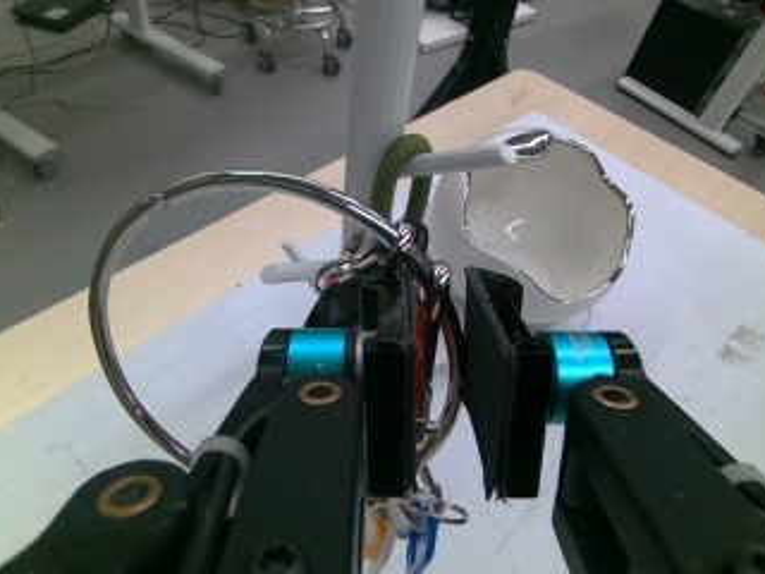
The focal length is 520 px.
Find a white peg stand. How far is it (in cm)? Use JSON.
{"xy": [383, 82], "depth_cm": 16.1}
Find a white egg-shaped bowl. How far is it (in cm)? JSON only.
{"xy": [546, 226], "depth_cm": 38.4}
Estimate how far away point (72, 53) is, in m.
1.671
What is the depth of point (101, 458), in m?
0.290
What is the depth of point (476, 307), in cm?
9.8
